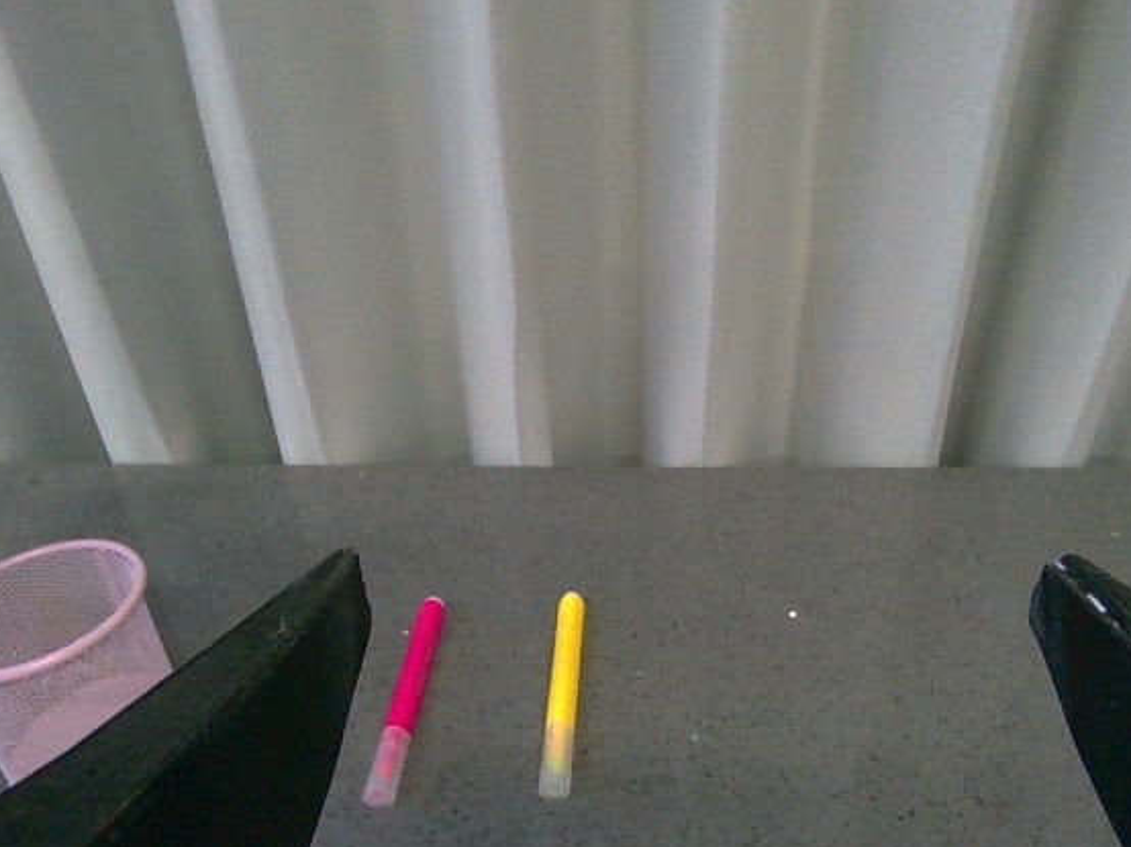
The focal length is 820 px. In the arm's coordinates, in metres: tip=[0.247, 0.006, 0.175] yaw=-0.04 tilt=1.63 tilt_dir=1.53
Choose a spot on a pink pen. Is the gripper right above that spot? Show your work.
Pink pen: pixel (401, 723)
Where the gripper would land: below the image
Offset right in the image ≈ -0.131 m
Offset up in the image ≈ 0.220 m
Image right, in the arm's axes = (cos(yaw), sin(yaw)) = (cos(-0.04), sin(-0.04)) = (0.999, -0.040)
Image up, in the arm's axes = (-sin(yaw), cos(yaw)) = (0.040, 0.999)
Move = offset right × image right + offset up × image up = -0.131 × (0.999, -0.040) + 0.220 × (0.040, 0.999) = (-0.122, 0.225) m
Goal = tip + move = (0.247, 0.006) + (-0.122, 0.225) = (0.125, 0.231) m
Length of the move = √((-0.122)² + 0.225²) = 0.256 m
Lined up (within 0.02 m)? 0.256 ≥ 0.02, so no
